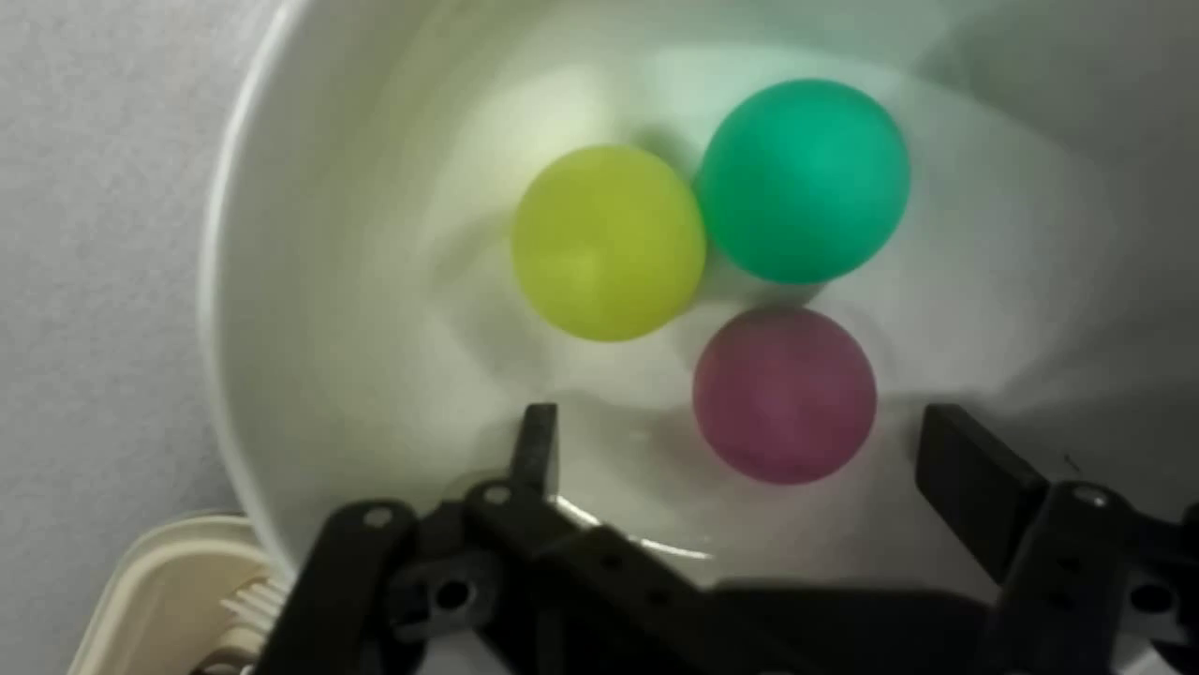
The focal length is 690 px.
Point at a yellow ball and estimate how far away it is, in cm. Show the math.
Position in the image: (610, 245)
Edges: (589, 147), (627, 338)
Size in the image = √((627 - 589)² + (338 - 147)²) = 195 px
True size ≈ 3.9 cm
Distance = focal length × true size / size in the image = 690 × 3.9 / 195 = 13.8 cm
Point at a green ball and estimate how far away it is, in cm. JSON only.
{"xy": [806, 172], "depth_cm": 12.0}
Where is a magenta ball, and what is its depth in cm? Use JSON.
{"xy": [801, 359], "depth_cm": 13.9}
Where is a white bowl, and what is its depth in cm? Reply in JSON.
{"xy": [1017, 307], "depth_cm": 15.0}
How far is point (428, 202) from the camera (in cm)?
13.9
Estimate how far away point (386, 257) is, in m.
0.13
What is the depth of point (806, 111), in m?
0.12
